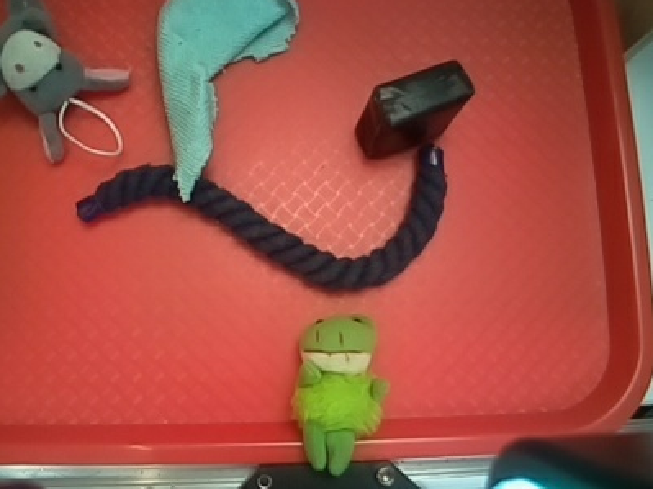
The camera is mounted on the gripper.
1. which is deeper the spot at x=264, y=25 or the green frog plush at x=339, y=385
the spot at x=264, y=25
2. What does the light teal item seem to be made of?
Fabric
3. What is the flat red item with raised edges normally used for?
Carrying or holding things
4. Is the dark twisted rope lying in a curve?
Yes, it is curved
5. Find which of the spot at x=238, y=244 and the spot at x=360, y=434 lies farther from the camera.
the spot at x=238, y=244
